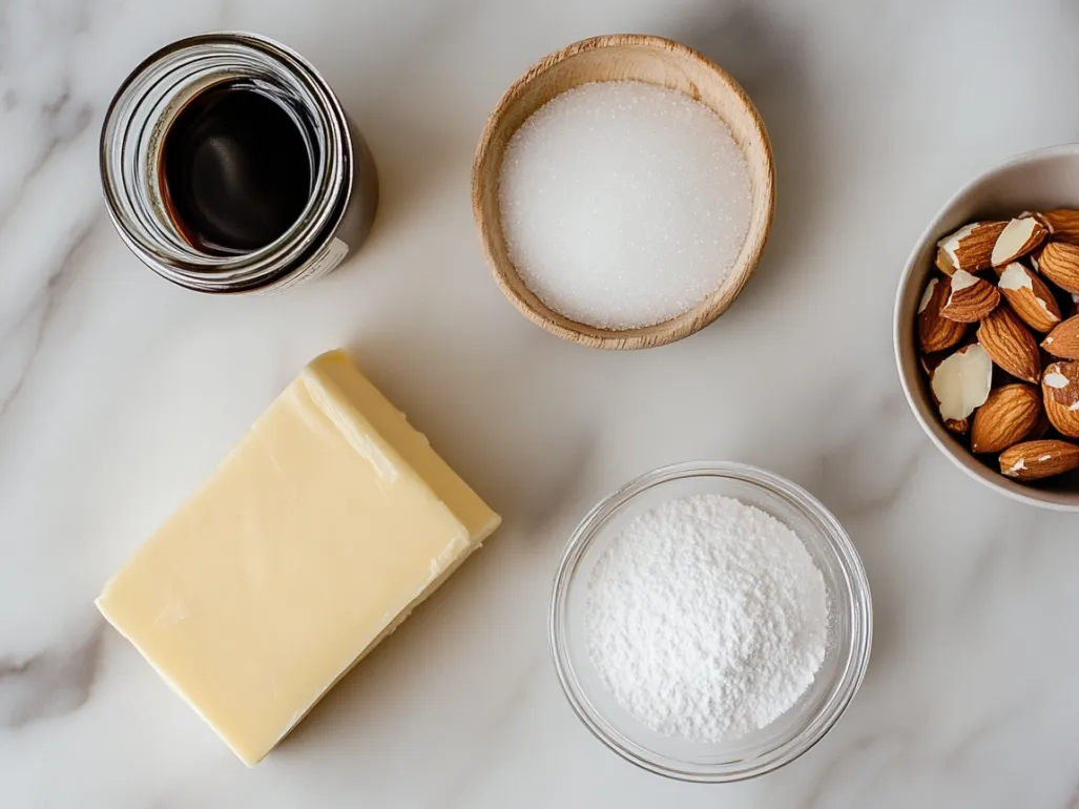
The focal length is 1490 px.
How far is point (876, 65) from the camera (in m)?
0.353
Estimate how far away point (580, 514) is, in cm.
35.2
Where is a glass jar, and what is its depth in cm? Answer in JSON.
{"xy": [146, 182], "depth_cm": 33.1}
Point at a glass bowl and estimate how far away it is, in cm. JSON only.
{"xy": [809, 703], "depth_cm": 34.7}
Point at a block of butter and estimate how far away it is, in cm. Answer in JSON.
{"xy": [296, 558], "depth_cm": 33.1}
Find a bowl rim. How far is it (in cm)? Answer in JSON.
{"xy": [855, 592], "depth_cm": 34.9}
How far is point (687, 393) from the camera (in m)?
0.352
